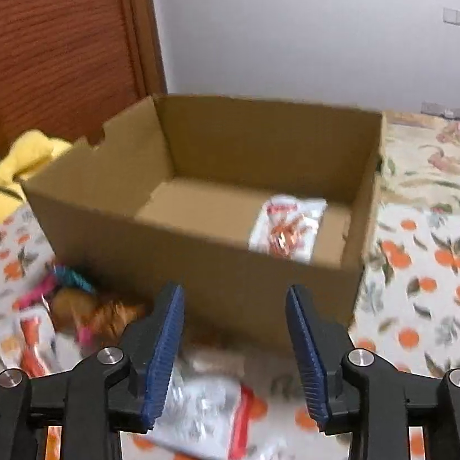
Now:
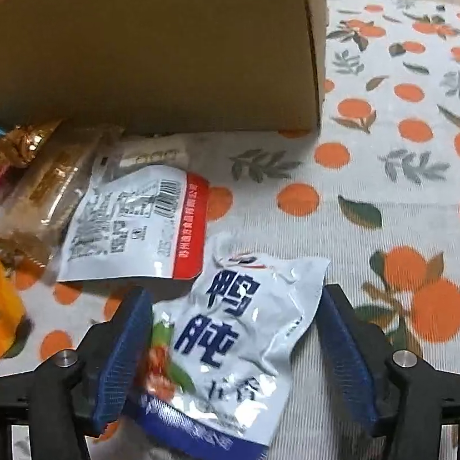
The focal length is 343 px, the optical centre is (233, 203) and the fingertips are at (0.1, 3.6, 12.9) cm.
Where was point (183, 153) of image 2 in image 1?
[241, 369]
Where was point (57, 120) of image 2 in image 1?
[139, 302]
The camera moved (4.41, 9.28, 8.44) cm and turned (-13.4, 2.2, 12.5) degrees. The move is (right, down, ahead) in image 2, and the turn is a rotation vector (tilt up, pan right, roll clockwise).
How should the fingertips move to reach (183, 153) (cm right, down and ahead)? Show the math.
In image 1: (241, 369)
Lens distortion: too large to triangulate
Depth by eye: about 17.7 cm
Right of the camera = (x - centre x) * depth / focal length = (183 - 233) * 17.7 / 343 = -2.6 cm
Down from the camera = (y - centre y) * depth / focal length = (153 - 203) * 17.7 / 343 = -2.6 cm
From the fingertips = (right, down, depth) - fingertips = (-2.6, -2.6, 17.7) - (0.1, 3.6, 12.9) = (-2.7, -6.2, 4.8) cm
Between the fingers? no
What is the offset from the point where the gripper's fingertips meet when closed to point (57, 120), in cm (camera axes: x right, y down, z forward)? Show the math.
In image 1: (139, 302)
Lens distortion: too large to triangulate
Depth by eye: about 20.6 cm
Right of the camera: about -12.0 cm
Down from the camera: about -5.7 cm
From the fingertips = (right, down, depth) - fingertips = (-12.0, -5.7, 20.6) - (0.1, 3.6, 12.9) = (-12.1, -9.3, 7.7) cm
Between the fingers? no
